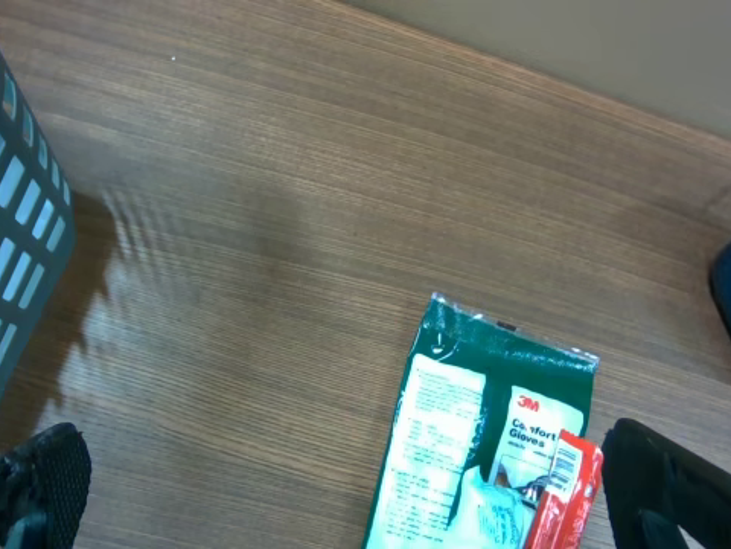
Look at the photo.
In this photo, does pixel (217, 160) lie less than 90 centimetres from the point the shot was taken from?
(A) No
(B) Yes
(B) Yes
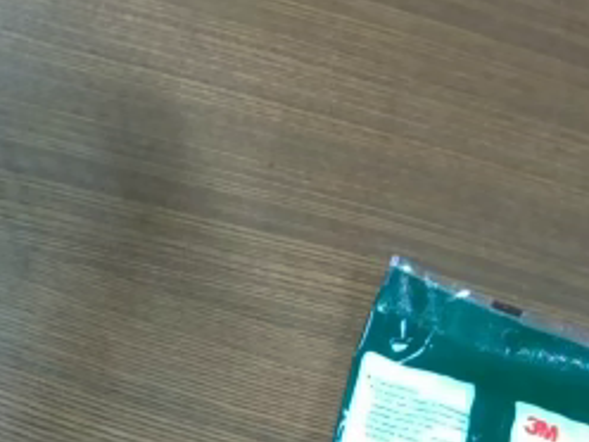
In this photo, does pixel (281, 148) lie less than 20 centimetres from the point the shot was taken from?
(A) No
(B) Yes
(A) No
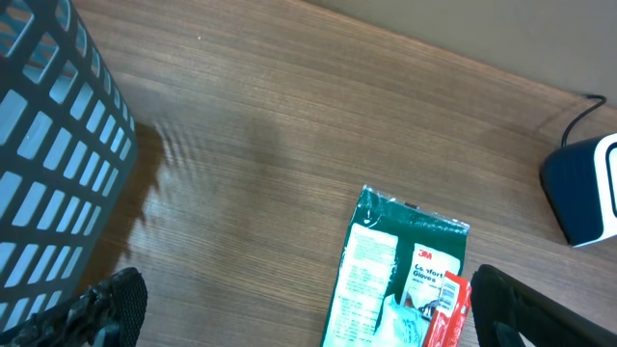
In this photo, does pixel (493, 193) lie less than 20 centimetres from the point the shot was taken from?
(A) Yes
(B) No
(B) No
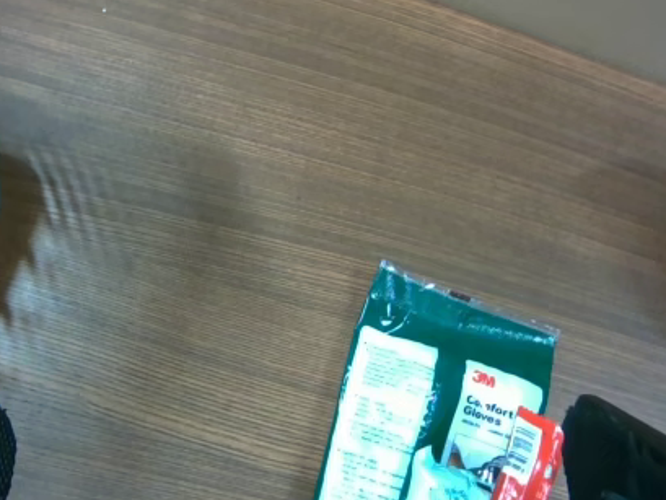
In this photo, does pixel (4, 119) lie less than 20 centimetres from the point the shot was taken from?
(A) Yes
(B) No
(B) No
